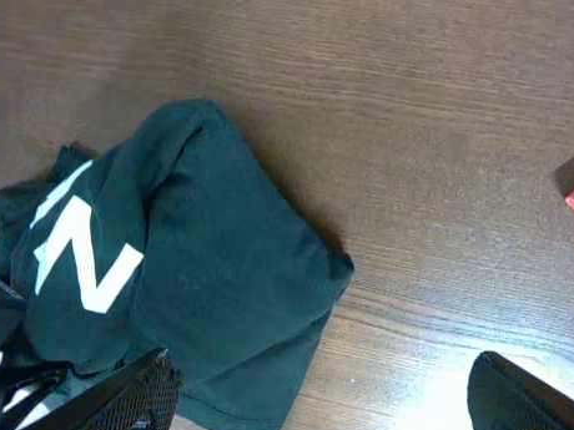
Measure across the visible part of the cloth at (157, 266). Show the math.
Physical size ≈ 29.8 cm
Opposite edges: (59, 153), (286, 415)
Apparent size = sqrt((286 - 59)^2 + (415 - 153)^2) = 347 px
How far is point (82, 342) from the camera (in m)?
0.298
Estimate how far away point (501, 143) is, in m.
0.308
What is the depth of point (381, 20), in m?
0.312
